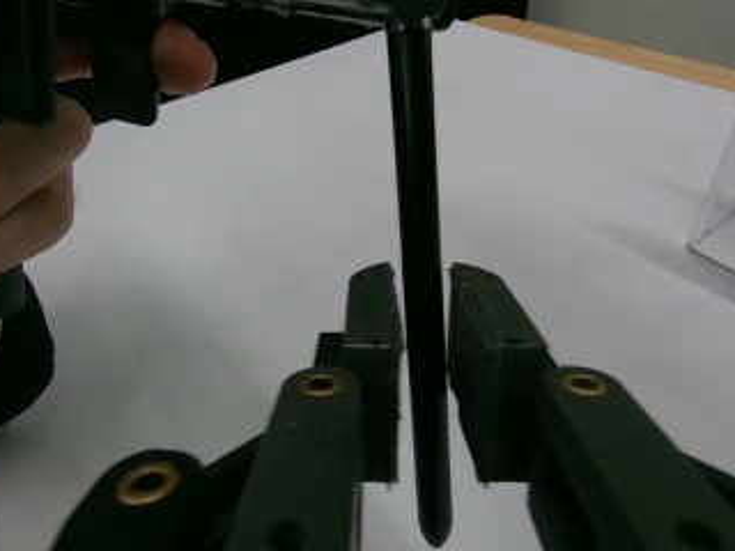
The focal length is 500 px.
The depth of the surface at <166, 239> is 0.303 metres.
The camera depth at the surface at <694, 425> is 0.180 metres.
Along the camera's viewing axis, the surface at <694, 141> is 0.321 metres out.
Behind the surface at <722, 389>, at a greater camera distance, sits the surface at <710, 42>, by 1.030 metres.
